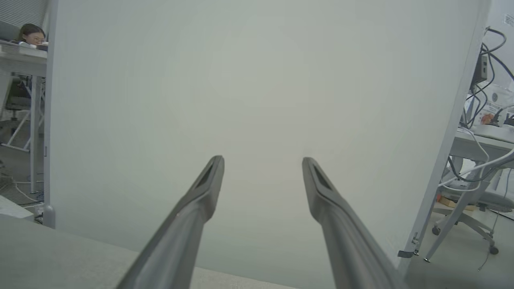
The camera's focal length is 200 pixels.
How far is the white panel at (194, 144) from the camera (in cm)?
58.9
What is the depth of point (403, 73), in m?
0.484
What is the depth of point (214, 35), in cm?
53.2
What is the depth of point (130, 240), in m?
0.650
